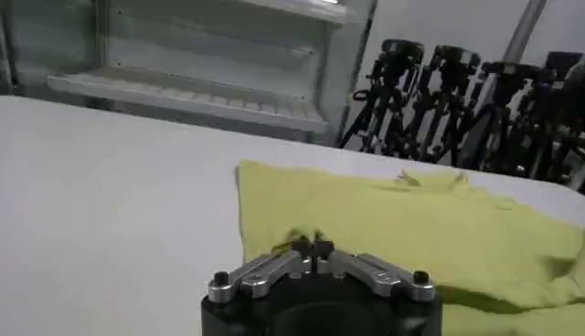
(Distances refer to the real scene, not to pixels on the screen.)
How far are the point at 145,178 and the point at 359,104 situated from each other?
1187 mm

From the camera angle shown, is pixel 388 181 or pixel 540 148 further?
pixel 540 148

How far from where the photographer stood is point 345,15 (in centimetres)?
96.6

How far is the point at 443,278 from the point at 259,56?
123.3 cm

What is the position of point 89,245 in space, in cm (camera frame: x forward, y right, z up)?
(24.4, -16.7, -6.0)

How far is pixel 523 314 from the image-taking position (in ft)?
0.884

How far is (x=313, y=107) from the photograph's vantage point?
4.133ft

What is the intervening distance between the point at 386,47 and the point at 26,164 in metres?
1.253

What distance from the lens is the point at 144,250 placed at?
25.1cm

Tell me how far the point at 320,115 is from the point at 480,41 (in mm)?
1139

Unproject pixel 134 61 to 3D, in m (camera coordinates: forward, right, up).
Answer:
(1.266, -0.671, 0.466)

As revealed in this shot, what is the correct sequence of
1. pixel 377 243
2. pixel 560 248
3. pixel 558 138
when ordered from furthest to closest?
pixel 558 138, pixel 560 248, pixel 377 243

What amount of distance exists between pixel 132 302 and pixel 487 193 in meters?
0.581

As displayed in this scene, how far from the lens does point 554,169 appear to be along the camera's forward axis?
51.10 inches

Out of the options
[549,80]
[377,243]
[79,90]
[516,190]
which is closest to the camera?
[377,243]

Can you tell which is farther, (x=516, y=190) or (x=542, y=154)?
(x=542, y=154)

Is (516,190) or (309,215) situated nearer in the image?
(309,215)

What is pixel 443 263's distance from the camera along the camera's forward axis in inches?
12.59

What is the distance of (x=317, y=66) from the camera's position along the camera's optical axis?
1.352 m

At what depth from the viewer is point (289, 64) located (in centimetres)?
135.1

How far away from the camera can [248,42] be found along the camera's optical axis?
1.295 metres

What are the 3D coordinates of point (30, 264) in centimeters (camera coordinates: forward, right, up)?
(21.6, -19.0, -6.7)

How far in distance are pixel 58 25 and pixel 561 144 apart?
1.970 metres
